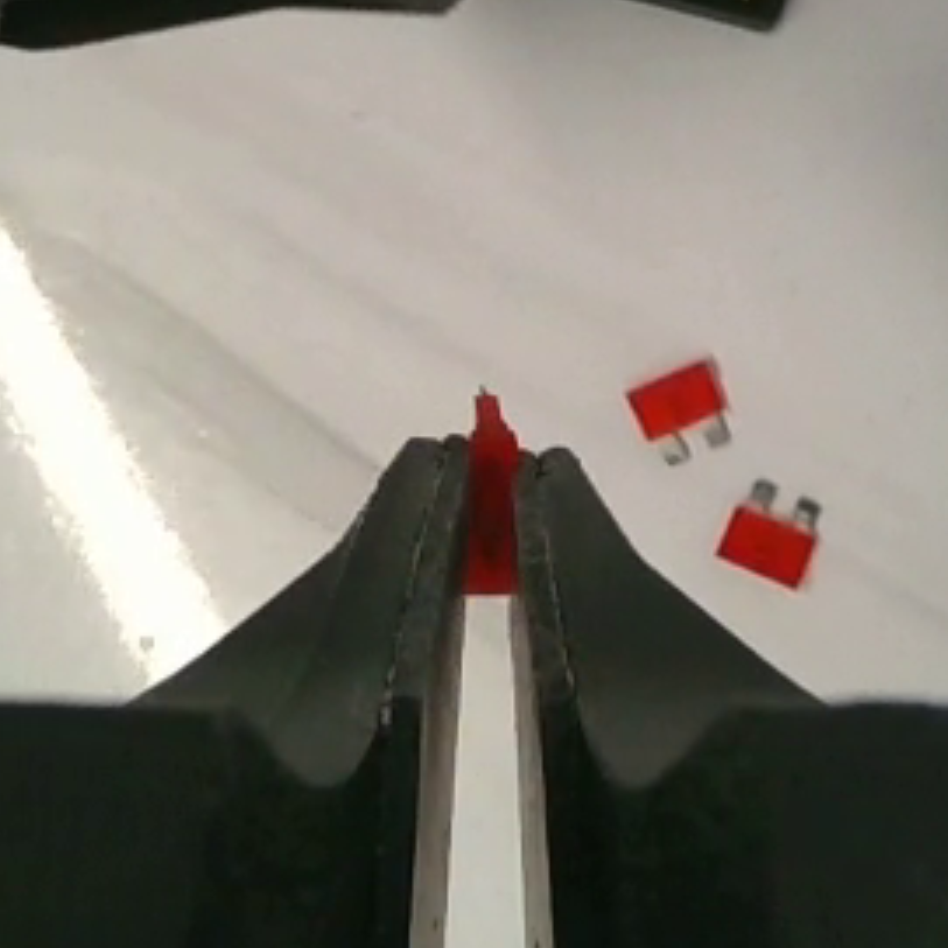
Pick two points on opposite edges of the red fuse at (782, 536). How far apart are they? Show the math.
Actual span ≈ 1.8 cm
Edge pixels: (731, 514), (812, 549)
Span in pixels = sqrt((812 - 731)^2 + (549 - 514)^2) = 88 px
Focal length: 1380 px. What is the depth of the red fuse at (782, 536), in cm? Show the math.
Depth = focal length * actual span / span in pixels = 1380 * 1.8 / 88 = 28.2 cm
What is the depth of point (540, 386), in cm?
30.7
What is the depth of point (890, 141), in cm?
30.0
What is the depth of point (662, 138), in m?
0.31
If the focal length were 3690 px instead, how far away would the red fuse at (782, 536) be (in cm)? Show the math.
Depth = focal length * actual span / span in pixels = 3690 * 1.8 / 88 = 75.5 cm
